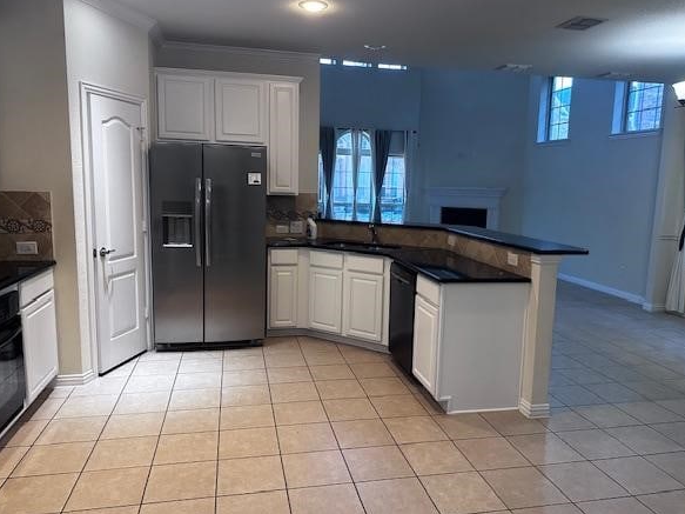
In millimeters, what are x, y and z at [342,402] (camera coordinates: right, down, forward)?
(1, 974, 3389)

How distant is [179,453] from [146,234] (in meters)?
2.03

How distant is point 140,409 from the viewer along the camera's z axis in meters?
3.23

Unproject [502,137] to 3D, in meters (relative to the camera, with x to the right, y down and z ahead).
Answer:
(3.08, -2.31, 9.71)

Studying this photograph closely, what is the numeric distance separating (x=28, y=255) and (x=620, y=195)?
706cm

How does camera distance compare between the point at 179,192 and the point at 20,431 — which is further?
the point at 179,192

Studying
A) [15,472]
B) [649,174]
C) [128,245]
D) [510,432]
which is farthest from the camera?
[649,174]

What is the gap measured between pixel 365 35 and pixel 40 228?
9.63ft

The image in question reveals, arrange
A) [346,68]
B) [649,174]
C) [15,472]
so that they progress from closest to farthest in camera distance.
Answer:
[15,472]
[649,174]
[346,68]

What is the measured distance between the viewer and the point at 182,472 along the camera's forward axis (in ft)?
8.34

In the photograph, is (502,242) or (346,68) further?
(346,68)

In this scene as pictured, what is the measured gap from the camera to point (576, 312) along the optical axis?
6.07m

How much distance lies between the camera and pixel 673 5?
3.37 m

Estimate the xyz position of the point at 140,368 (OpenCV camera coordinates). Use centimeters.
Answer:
(-156, 86, 392)

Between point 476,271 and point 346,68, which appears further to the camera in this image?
point 346,68

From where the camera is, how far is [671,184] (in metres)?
6.08

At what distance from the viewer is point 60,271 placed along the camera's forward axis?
346 centimetres

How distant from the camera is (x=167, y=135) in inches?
173

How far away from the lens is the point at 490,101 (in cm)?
967

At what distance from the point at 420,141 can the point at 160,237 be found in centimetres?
667

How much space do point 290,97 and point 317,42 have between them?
1.74ft

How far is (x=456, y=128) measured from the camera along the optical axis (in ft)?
32.0

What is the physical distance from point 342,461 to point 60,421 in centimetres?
174
